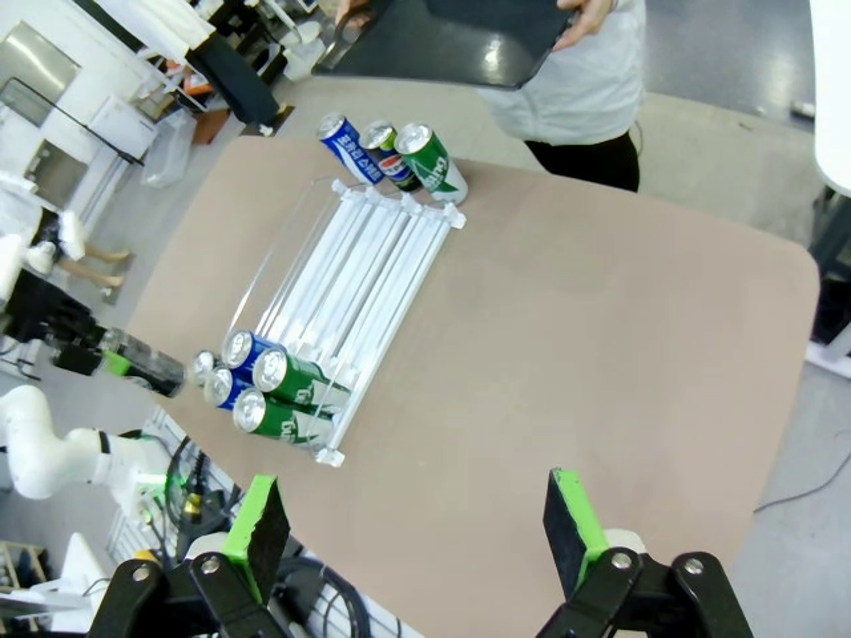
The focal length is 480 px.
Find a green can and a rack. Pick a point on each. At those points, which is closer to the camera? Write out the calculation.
Green can: at (420, 149), depth ≈ 56.7 cm
Rack: at (364, 245), depth ≈ 71.5 cm
Compare the depths: 56.7 < 71.5
Closer to the camera: green can
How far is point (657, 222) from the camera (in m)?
0.535
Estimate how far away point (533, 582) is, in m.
0.465
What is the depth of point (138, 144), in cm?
335.7
